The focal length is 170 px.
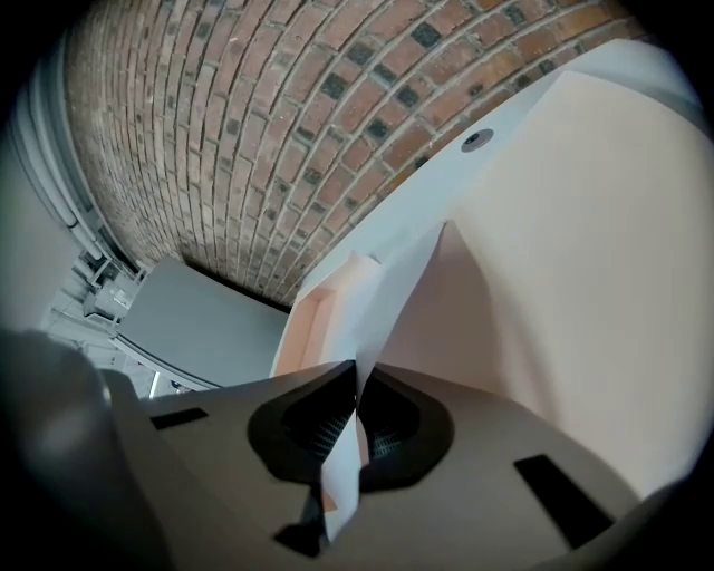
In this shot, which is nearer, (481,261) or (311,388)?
(311,388)

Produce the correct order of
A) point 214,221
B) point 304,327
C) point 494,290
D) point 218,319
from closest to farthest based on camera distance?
point 494,290 → point 304,327 → point 214,221 → point 218,319

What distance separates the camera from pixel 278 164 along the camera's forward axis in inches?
13.70

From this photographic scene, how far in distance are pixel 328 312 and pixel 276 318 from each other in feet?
2.41

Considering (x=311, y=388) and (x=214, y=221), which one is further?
(x=214, y=221)

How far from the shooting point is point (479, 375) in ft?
0.34

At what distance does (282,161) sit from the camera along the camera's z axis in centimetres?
34.1

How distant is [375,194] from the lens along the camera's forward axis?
1.283 ft

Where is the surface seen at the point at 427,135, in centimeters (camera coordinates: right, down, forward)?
(14.3, -28.6, 26.1)

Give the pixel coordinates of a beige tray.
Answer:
(591, 279)

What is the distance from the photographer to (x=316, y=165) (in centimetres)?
34.7

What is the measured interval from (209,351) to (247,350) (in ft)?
0.63

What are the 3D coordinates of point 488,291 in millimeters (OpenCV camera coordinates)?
(112, 11, 122)

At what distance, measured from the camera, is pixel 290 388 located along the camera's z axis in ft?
0.22

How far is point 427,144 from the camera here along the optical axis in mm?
276

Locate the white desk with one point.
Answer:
(507,112)

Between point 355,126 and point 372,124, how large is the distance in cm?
3.4

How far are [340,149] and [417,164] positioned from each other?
170mm

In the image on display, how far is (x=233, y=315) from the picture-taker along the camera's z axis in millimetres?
784
